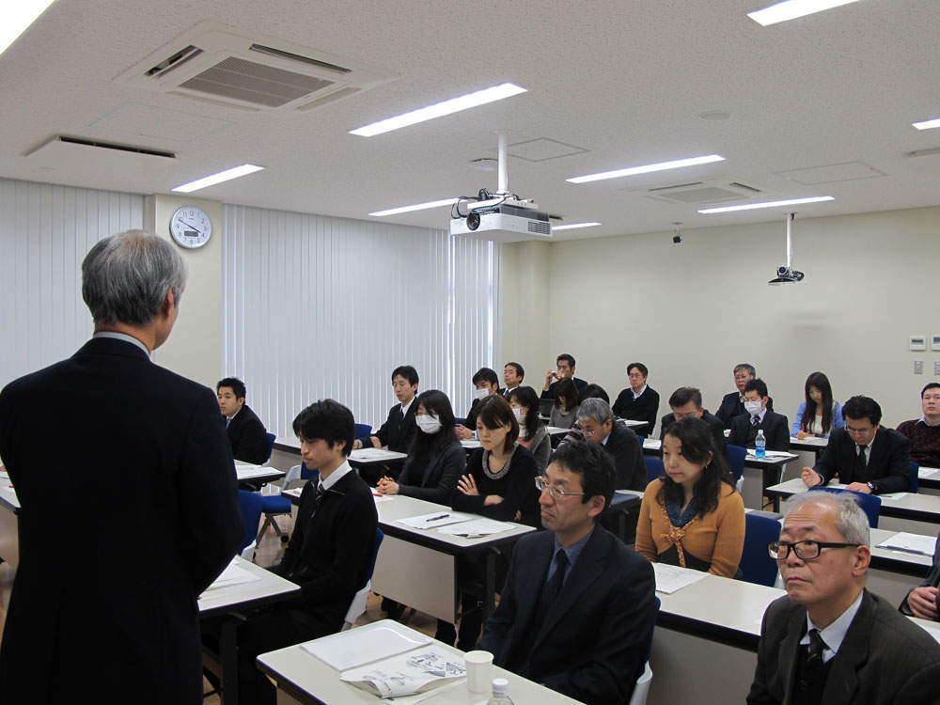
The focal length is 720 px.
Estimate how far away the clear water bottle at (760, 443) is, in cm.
594.1
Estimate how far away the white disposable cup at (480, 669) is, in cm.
179.5
